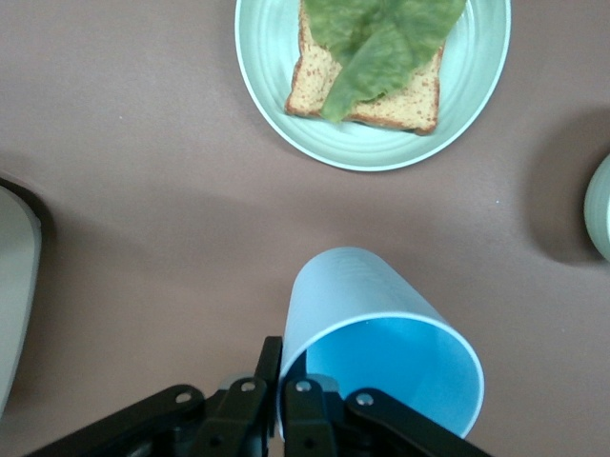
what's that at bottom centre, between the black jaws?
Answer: It's a light blue cup.
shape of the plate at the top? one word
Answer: Round
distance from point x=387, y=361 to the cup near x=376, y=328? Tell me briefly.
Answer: The 3D distance between point x=387, y=361 and the cup near x=376, y=328 comes to 0.9 inches.
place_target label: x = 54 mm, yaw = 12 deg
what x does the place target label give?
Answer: x is 54 mm
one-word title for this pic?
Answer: Lunch
